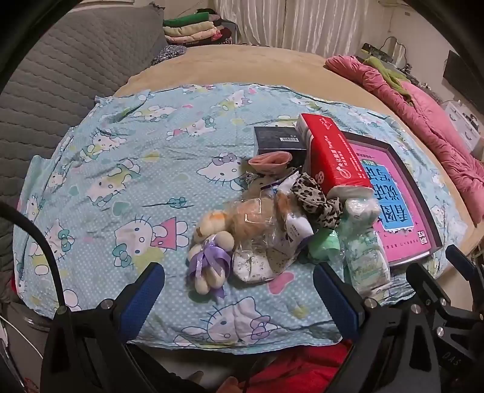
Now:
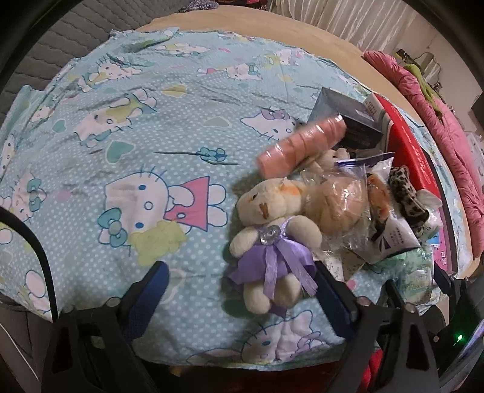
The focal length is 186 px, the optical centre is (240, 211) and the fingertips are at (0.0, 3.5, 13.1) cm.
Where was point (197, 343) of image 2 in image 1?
[176, 322]
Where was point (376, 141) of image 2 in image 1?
[303, 157]
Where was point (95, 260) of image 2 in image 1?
[113, 276]
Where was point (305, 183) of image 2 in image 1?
[230, 209]
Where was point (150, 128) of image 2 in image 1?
[137, 189]
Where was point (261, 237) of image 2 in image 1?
[201, 248]
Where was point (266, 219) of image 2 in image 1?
[202, 237]
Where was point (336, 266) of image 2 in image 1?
[260, 261]
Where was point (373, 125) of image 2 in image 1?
[297, 145]
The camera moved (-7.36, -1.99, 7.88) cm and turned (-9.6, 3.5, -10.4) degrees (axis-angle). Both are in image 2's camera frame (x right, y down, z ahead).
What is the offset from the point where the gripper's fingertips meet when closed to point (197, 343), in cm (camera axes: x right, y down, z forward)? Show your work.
Same point in image 1: (176, 322)
Lens distortion: large, but it mostly cancels out here
With the camera's turn undone = (176, 322) rotated by (9.6, -3.5, 10.4) degrees = (153, 272)
Parallax in y = 272 − 343 = -71 px
Pixels from centre = 272 − 211 = 61 px
Depth = (focal length × move down − pixels from centre × move ahead) / parallax = (186 × (-1.99) − 61 × 7.88) / (-71) = (-370.14 − 480.68) / (-71) = -850.82 / (-71) = 12.0 cm
Right of the camera ≈ -3.5 cm
Down from the camera ≈ 10.7 cm
Offset = (right, down, depth) − fingertips = (-3.5, 10.7, 12.0) − (0.0, 3.5, 13.1) = (-3.5, 7.2, -1.1) cm
Would closing now pinch that exact spot? no
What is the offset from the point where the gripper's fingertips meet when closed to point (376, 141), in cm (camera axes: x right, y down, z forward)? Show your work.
Same point in image 1: (303, 157)
Lens distortion: too large to triangulate
Depth ≈ 17.4 cm
Right of the camera ≈ 17.0 cm
Down from the camera ≈ -8.8 cm
Offset = (right, down, depth) − fingertips = (17.0, -8.8, 17.4) − (0.0, 3.5, 13.1) = (17.0, -12.3, 4.3) cm
Would closing now pinch that exact spot? no
